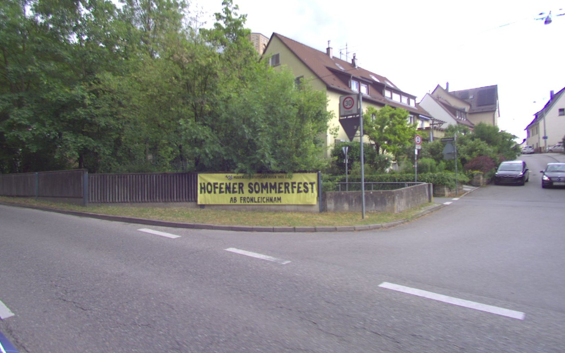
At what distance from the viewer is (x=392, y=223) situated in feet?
31.2

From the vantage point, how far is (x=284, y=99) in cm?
1143

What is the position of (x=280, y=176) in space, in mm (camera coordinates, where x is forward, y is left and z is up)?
(11227, 66, 12)

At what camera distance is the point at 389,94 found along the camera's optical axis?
36.4 metres

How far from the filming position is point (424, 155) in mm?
23499

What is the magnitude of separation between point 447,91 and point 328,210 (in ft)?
189

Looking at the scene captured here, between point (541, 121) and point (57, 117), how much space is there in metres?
74.7

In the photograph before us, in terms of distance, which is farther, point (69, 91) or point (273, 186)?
point (69, 91)

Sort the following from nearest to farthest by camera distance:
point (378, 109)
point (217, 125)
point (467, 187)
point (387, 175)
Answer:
1. point (217, 125)
2. point (387, 175)
3. point (467, 187)
4. point (378, 109)

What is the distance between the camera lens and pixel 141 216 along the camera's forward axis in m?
9.04

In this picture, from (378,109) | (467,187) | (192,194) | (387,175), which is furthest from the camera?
(378,109)

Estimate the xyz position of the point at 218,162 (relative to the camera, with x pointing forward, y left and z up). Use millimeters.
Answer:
(11664, 2213, 468)

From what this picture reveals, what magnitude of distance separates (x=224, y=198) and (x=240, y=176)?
853 millimetres

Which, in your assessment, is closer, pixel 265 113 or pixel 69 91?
pixel 265 113

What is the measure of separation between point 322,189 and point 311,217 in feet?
6.31

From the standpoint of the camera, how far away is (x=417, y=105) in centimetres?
4327

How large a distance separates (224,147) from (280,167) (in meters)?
2.05

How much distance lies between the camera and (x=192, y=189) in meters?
11.3

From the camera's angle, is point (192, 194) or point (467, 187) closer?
point (192, 194)

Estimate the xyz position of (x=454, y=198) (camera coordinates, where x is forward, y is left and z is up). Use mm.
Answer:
(19513, -9511, -1179)

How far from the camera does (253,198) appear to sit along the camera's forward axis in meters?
11.2

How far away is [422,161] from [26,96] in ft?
71.4

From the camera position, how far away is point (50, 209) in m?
11.3
